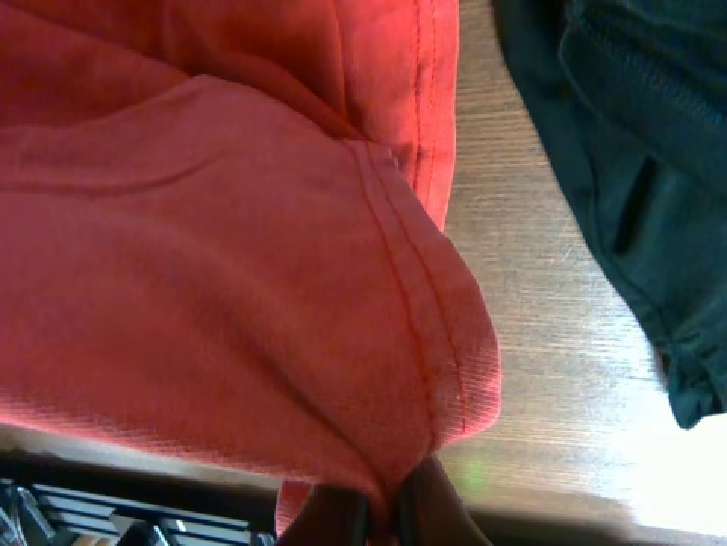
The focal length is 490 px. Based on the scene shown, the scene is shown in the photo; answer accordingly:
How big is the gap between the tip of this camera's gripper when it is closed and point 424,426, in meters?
0.010

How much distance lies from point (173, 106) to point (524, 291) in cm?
15.8

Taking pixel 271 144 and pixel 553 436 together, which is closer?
pixel 271 144

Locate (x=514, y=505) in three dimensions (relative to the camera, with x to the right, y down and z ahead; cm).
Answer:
(8.6, 13.2, 27.5)

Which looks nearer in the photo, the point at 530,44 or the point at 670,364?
the point at 530,44

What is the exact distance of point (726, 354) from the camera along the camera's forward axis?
0.183 m

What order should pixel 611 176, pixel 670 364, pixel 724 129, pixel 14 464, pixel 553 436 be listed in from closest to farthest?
pixel 724 129 → pixel 611 176 → pixel 670 364 → pixel 553 436 → pixel 14 464

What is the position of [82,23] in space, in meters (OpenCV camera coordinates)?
(-0.109, -0.097, 0.193)

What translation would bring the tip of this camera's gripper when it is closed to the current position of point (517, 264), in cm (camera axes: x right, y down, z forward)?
(6.1, -3.8, 10.9)

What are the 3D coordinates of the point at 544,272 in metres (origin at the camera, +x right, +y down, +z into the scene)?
(0.075, 0.000, 0.202)

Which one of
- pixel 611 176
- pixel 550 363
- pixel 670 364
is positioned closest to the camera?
pixel 611 176

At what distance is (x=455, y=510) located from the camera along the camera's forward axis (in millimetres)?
62

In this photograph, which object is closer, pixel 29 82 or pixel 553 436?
pixel 29 82

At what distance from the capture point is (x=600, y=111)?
156mm

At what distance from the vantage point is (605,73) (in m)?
0.149

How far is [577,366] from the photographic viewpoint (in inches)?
8.59

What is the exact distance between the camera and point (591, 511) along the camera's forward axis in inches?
10.25

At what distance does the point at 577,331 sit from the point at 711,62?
4.44 inches

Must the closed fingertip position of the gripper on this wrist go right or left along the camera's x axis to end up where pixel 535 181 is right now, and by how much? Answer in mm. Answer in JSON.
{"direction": "right", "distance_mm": 62}

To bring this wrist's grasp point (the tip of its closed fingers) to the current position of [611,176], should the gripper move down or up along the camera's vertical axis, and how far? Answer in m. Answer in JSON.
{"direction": "up", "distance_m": 0.068}

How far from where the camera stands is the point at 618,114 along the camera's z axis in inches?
6.07

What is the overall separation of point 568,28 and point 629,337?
127 mm

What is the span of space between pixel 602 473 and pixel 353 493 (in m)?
0.229

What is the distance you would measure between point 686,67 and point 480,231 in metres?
0.088

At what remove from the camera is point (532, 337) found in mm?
218

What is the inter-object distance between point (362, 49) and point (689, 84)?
10.5 centimetres

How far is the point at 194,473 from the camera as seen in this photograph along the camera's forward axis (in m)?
0.359
